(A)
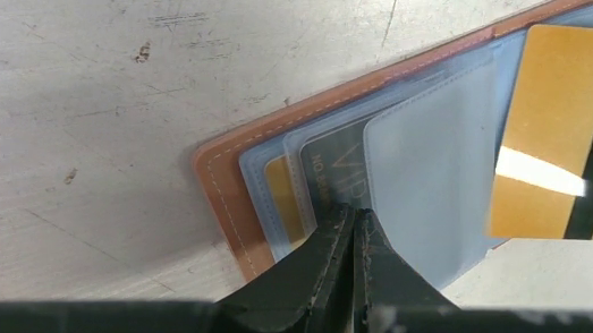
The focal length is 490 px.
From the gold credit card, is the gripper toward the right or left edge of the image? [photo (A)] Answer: Left
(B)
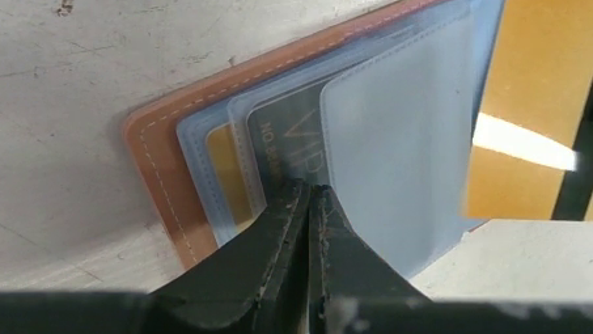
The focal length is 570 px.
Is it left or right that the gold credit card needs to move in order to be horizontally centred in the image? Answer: Left
